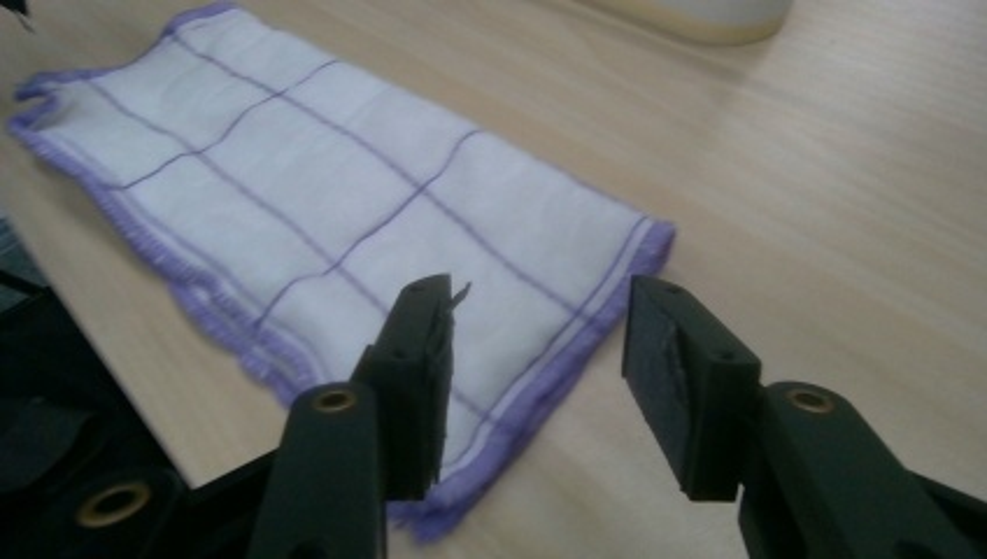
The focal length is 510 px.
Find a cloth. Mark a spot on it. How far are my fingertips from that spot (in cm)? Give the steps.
Where the fingertips would meet: pixel (532, 308), depth ≈ 11.2 cm
Cloth: pixel (299, 189), depth ≈ 21.9 cm
Forward = object depth − fingertip depth = 21.9 − 11.2 = 10.7 cm
Right of the fingertips ≈ -9.3 cm
Down from the fingertips ≈ -4.5 cm
Total distance = √(forward² + right² + down²) = √(10.7² + (-9.3)² + (-4.5)²) = 14.9 cm
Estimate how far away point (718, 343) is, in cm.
7.4
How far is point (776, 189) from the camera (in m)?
0.20
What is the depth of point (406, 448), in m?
0.07
